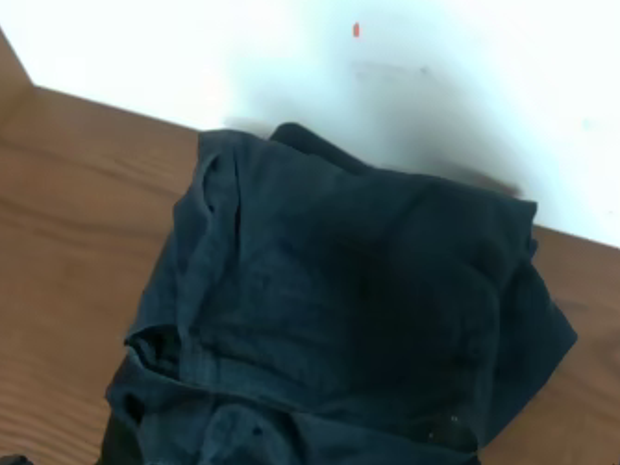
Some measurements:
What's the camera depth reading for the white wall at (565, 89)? 41.8 centimeters
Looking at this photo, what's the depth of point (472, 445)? 34.6 centimeters
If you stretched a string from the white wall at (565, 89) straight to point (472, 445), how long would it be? 25.0 centimeters
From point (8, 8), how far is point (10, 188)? 16.3 centimeters
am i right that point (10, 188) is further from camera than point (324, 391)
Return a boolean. true
